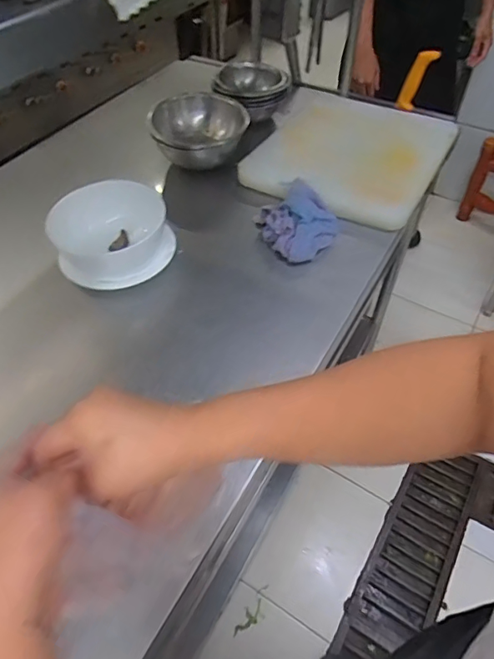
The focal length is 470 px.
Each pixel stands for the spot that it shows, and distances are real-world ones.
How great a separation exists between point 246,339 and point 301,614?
3.029ft

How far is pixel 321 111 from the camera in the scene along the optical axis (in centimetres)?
104.3

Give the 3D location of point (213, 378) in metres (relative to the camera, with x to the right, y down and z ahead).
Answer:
(-0.046, 0.067, 0.639)

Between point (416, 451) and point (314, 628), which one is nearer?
point (416, 451)

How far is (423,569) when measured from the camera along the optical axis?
1296 mm

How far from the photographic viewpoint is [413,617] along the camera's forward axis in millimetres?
1225

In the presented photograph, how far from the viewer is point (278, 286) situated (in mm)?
755

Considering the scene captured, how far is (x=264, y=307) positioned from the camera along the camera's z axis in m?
0.735

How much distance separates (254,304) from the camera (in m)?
0.741

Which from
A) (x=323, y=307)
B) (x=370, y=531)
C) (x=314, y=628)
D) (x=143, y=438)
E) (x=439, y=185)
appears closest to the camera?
(x=143, y=438)

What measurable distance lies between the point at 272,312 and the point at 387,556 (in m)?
0.961

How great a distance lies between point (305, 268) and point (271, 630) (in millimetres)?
977

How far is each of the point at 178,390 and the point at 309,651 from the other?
37.59 inches

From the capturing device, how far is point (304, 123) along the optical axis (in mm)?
1016

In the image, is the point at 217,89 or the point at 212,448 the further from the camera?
the point at 217,89

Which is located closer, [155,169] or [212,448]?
[212,448]

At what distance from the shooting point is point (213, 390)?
632 millimetres

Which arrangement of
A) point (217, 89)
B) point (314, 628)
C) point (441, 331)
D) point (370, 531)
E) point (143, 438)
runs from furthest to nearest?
point (441, 331)
point (370, 531)
point (314, 628)
point (217, 89)
point (143, 438)

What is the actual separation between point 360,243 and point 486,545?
1.030 meters

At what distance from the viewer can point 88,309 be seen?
780 mm

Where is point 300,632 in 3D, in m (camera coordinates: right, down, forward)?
(0.139, 0.785, 1.207)

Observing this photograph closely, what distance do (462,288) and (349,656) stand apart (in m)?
1.565

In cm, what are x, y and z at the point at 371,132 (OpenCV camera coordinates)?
(26.9, -42.6, 100.7)
